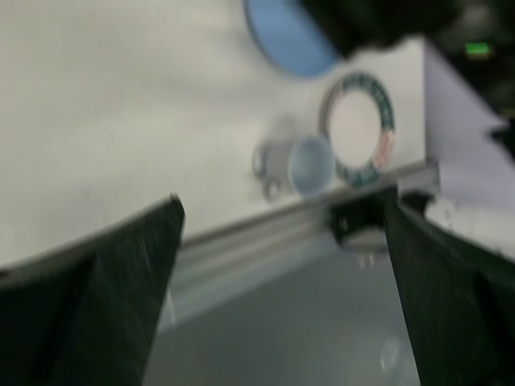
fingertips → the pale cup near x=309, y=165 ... 37.3 centimetres
